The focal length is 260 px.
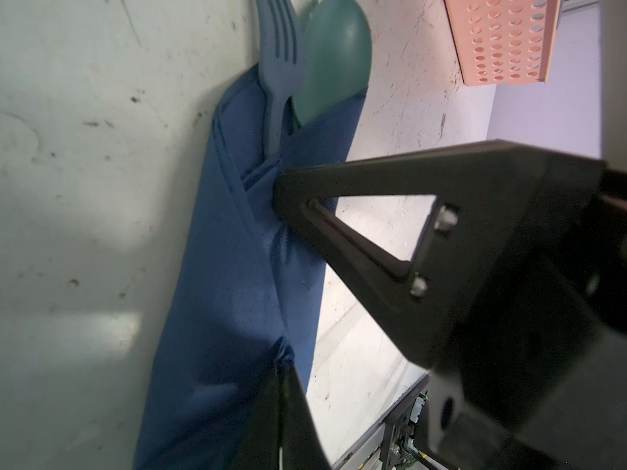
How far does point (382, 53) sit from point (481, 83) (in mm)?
261

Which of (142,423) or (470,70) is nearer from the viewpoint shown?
(142,423)

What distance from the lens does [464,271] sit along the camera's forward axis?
0.080 meters

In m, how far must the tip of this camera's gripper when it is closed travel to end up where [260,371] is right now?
0.008

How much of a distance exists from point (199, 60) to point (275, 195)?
0.168ft

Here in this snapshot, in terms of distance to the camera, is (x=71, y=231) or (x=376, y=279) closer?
(x=71, y=231)

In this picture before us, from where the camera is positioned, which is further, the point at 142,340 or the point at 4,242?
the point at 142,340

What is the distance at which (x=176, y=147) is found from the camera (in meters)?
0.082

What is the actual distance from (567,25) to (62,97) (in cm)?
88.7

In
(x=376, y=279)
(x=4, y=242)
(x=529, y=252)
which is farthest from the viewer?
(x=376, y=279)

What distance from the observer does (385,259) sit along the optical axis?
0.366ft

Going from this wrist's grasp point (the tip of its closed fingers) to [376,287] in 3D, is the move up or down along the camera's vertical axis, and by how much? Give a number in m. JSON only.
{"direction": "up", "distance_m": 0.032}

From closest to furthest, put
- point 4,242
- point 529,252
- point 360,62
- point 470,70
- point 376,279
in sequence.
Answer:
point 4,242 < point 529,252 < point 376,279 < point 360,62 < point 470,70

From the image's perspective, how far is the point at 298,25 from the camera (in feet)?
0.330

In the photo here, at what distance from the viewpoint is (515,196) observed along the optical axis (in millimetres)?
70

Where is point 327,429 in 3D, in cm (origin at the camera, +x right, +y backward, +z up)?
(0.9, -20.7, -14.0)

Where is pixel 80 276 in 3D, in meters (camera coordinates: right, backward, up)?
(-0.065, -0.067, -0.011)

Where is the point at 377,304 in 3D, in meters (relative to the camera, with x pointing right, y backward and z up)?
(0.022, -0.096, -0.023)

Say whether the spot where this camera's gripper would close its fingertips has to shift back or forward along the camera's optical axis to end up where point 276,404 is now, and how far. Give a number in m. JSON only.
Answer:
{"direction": "back", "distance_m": 0.019}

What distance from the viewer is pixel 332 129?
122mm

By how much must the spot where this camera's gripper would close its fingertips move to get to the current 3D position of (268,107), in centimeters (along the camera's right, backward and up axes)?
(-0.5, -0.7, 9.6)

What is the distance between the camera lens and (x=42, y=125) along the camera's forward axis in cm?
5.6

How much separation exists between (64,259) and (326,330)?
0.152 metres

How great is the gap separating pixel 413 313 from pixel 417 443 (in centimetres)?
39.4

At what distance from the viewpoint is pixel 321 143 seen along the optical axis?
12.0 centimetres

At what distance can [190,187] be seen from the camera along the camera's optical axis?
0.288 ft

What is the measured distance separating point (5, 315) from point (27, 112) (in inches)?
1.80
